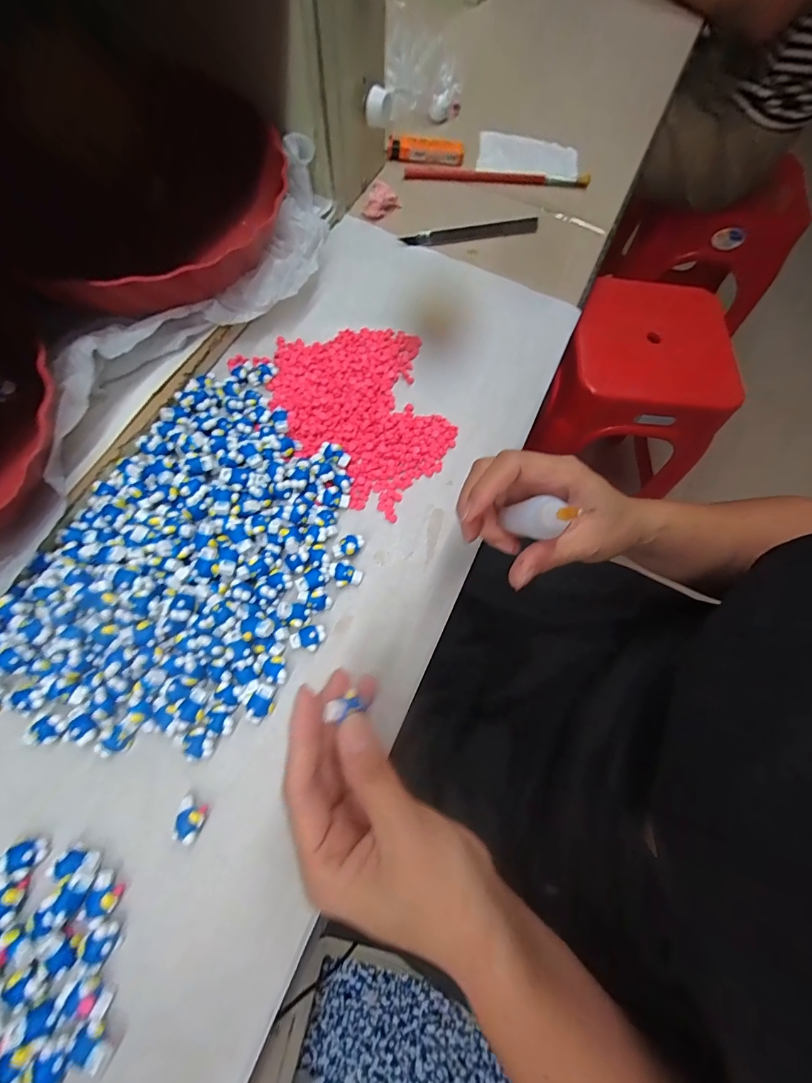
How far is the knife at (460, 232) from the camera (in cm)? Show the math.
Edge pixels: (403, 243), (538, 224)
Physical size parallel to the image plane ≈ 13.2 cm
Size in pixels = √((538 - 403)² + (243 - 224)²) = 136 px
Focal length ≈ 420 px
Depth = focal length · physical size / size in pixels = 420 · 13.2 / 136 = 40.8 cm
